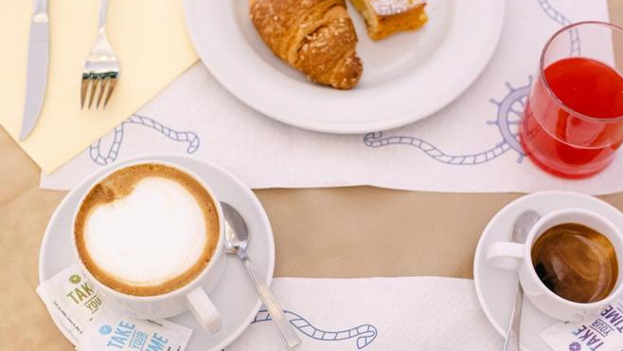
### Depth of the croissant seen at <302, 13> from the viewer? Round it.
76 cm

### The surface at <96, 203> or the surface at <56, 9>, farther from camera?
The surface at <56, 9>

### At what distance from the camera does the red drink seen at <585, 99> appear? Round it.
73 cm

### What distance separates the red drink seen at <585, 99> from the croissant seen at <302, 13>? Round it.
19 cm

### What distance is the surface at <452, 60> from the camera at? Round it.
76 cm

